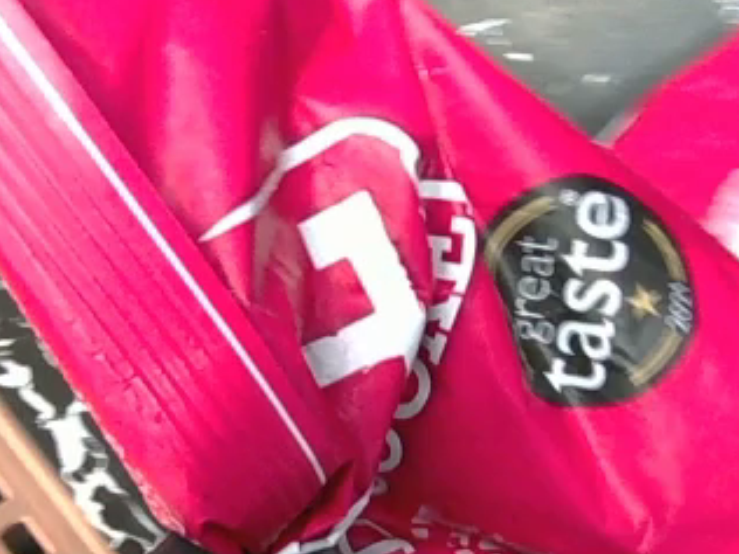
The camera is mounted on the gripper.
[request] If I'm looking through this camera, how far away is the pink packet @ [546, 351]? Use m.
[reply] 0.146
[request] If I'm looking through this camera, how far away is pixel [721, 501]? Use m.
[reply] 0.146
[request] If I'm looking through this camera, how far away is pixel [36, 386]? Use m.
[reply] 0.263
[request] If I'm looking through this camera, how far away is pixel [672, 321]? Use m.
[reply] 0.147
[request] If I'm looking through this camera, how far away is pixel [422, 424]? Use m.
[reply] 0.145
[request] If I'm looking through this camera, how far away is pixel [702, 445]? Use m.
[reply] 0.146
